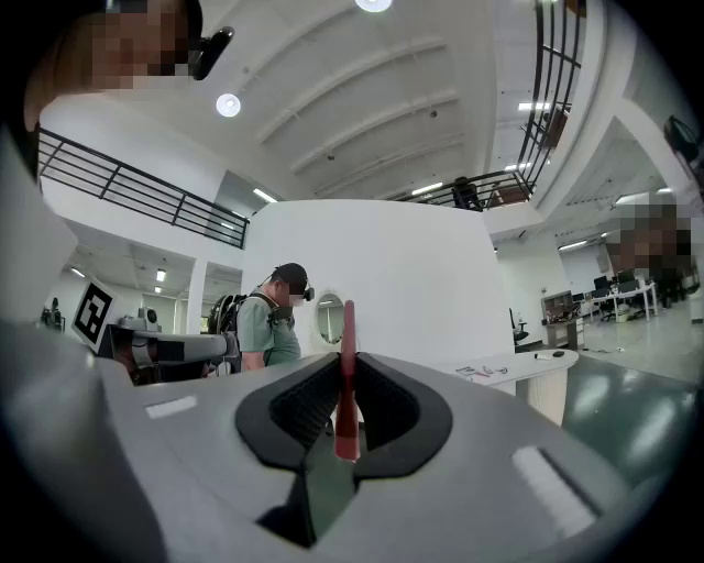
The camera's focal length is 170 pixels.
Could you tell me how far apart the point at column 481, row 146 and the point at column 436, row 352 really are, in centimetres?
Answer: Roughly 545.3 centimetres
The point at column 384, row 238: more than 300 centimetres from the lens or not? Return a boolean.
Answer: False
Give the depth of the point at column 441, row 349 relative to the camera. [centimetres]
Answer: Roughly 126.9 centimetres
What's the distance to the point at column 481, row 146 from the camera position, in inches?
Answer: Roughly 123.8 inches
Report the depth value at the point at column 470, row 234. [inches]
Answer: Roughly 52.3 inches
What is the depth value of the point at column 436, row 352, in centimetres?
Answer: Roughly 128.6 centimetres
